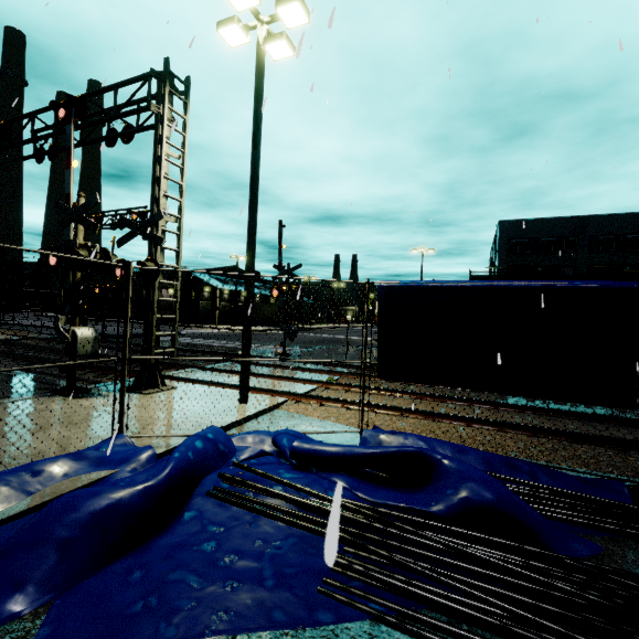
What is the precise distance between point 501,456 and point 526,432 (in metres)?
2.20

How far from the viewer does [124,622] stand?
2.70 m

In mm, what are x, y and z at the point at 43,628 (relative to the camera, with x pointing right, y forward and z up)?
(-2056, 2634, -2295)

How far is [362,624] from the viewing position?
293 centimetres

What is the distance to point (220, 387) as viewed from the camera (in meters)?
10.5

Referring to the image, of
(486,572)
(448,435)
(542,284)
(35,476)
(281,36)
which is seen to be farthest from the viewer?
(281,36)

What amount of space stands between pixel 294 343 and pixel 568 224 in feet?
115

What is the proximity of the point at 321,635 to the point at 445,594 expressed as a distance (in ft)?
3.82

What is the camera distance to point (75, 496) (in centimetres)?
353

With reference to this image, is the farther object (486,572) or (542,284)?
(542,284)

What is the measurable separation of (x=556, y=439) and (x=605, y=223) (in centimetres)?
4419

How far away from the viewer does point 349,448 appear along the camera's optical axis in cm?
517

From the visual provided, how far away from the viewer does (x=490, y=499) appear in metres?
4.09

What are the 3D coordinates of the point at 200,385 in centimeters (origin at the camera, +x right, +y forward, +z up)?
(-365, 1069, -201)

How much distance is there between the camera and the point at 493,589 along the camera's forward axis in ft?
10.4

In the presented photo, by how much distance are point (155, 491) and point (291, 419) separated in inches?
180

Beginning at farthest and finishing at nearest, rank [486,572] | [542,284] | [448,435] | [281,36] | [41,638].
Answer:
[281,36] > [448,435] > [542,284] > [486,572] > [41,638]

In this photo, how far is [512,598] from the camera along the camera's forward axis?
10.2 feet

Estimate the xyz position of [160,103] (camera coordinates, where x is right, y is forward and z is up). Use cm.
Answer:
(-443, 951, 601)

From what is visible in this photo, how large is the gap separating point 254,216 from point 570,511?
8.12 metres

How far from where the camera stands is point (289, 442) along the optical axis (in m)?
6.04

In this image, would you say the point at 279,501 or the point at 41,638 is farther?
the point at 279,501

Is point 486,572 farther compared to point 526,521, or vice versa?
point 526,521
